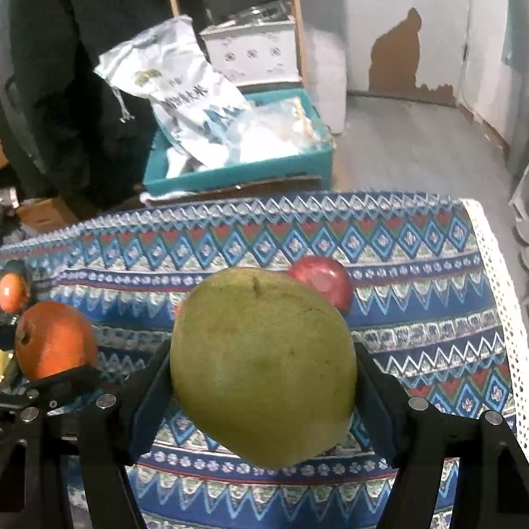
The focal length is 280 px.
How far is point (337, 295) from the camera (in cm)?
24.5
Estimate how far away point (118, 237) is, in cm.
37.0
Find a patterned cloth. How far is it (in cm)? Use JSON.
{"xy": [425, 313], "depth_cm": 27.1}
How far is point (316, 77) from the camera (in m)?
0.840
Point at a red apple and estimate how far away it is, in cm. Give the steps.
Position in the image: (323, 274)
Opposite edges: (300, 259), (351, 296)
Apparent size = √((351 − 300)² + (296 − 259)²) = 63 px
Physical size ≈ 6.0 cm
Distance = focal length × physical size ÷ apparent size = 280 × 6.0 ÷ 63 = 26.7 cm
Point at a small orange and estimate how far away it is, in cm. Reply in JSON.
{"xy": [53, 340], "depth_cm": 13.0}
